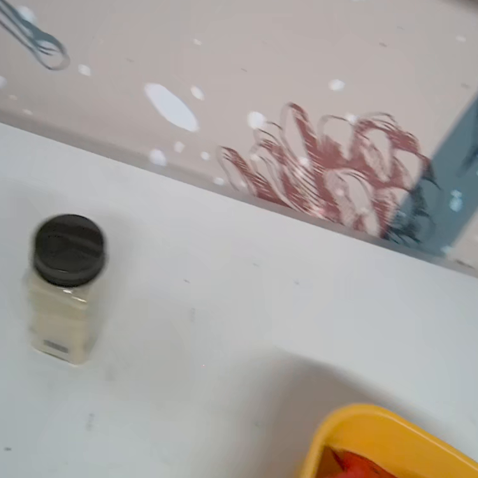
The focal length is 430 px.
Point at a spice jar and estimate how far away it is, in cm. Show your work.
Position in the image: (68, 243)
Edges: (27, 282), (97, 292)
Size in pixels = √((97 − 27)² + (292 − 282)²) = 71 px
Actual size ≈ 4.1 cm
Depth = focal length × actual size / size in pixels = 430 × 4.1 / 71 = 24.8 cm
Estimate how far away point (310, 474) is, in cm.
24.8
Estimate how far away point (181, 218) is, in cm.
43.1
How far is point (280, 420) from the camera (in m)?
0.334
